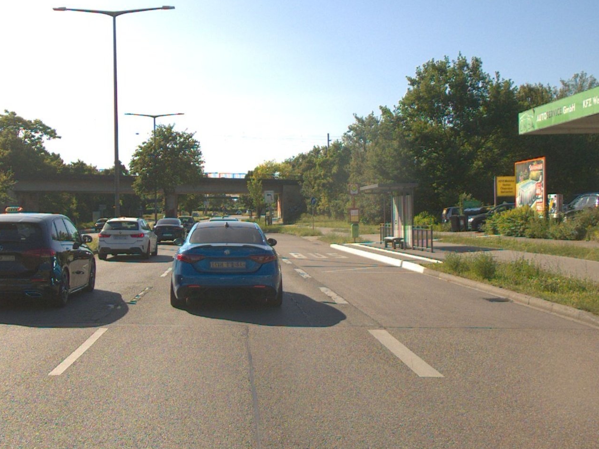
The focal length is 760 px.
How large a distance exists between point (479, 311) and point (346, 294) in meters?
3.07

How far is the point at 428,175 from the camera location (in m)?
61.1

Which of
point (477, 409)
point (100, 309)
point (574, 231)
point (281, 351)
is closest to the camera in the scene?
point (477, 409)

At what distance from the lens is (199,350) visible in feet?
29.1

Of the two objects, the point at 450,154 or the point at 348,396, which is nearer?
the point at 348,396

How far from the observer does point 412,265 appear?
23.4 m

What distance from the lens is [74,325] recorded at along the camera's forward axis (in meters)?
10.5

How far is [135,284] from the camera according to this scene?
56.5 ft

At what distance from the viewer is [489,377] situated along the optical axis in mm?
7741

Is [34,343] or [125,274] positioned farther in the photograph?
[125,274]

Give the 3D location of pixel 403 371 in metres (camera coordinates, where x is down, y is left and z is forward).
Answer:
(1.44, -1.06, 7.98)

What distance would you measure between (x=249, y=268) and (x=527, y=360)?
180 inches

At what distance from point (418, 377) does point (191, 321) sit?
448 cm

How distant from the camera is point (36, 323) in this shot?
428 inches

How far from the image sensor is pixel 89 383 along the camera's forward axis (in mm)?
7002

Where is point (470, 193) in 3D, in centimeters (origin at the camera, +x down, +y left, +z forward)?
(-227, -1304, 5947)

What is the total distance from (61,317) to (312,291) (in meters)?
5.78

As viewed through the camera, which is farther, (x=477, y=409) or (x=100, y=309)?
(x=100, y=309)

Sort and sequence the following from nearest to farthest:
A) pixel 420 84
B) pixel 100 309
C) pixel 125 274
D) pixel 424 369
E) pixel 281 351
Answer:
pixel 424 369 < pixel 281 351 < pixel 100 309 < pixel 125 274 < pixel 420 84

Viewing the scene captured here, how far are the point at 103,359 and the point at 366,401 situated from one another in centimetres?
309

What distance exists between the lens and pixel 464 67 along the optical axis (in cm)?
6468

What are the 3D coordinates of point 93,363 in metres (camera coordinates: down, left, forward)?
(1.40, 2.18, 7.96)

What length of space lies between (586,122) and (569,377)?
33826mm
